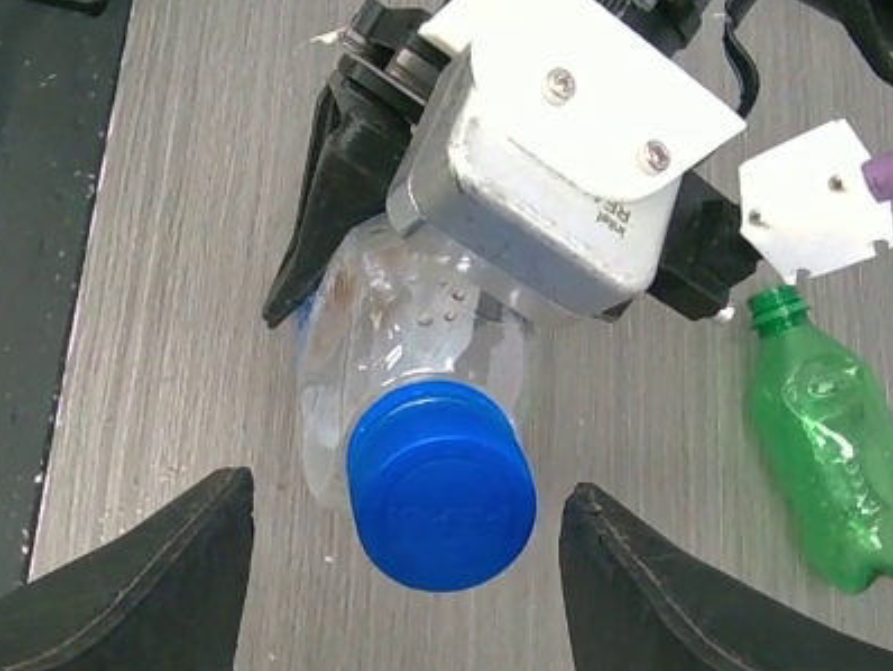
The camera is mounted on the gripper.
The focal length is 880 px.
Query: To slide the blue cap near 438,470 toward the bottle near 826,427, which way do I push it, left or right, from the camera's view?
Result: Right.
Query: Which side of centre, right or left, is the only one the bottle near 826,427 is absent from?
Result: Left.
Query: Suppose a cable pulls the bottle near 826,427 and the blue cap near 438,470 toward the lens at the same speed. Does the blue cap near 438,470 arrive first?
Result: Yes.
